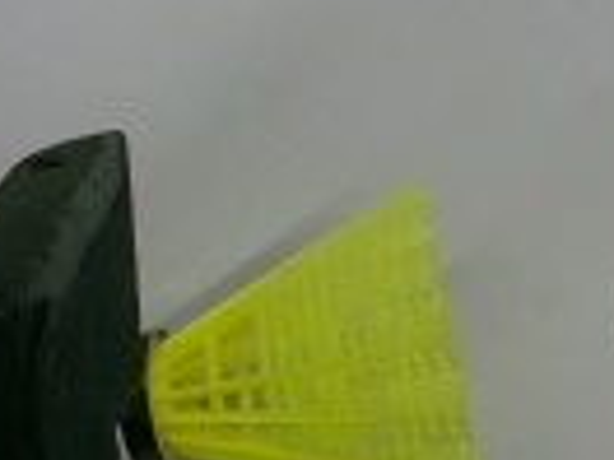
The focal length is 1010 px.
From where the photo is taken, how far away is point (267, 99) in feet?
0.787

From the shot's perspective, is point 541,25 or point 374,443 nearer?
point 374,443

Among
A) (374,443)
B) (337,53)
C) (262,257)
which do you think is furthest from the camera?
(337,53)

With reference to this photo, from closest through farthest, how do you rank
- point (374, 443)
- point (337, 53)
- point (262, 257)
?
point (374, 443) → point (262, 257) → point (337, 53)

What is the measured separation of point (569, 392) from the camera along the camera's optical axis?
0.730 feet

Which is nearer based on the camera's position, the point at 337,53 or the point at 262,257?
the point at 262,257

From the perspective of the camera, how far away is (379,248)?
176mm

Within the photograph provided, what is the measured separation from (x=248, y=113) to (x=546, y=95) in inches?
2.92

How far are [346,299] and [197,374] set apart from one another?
3.1cm

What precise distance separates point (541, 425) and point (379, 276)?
0.227 feet

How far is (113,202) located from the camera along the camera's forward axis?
0.100 m

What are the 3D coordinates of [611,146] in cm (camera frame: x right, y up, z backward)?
(7.5, 2.0, -24.7)

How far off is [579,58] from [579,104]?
0.044ft

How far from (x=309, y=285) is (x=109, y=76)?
88 mm

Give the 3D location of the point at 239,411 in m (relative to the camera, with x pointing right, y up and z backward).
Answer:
(-0.012, -0.032, -0.180)

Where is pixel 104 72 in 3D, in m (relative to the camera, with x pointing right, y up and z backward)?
(-0.047, 0.037, -0.237)

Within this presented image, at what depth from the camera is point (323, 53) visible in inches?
9.70

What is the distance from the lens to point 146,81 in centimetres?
23.8

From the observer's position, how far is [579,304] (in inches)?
9.07

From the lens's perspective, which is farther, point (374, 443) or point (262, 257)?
point (262, 257)

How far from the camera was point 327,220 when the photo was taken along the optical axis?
9.07 inches

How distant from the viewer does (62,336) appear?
0.082 m
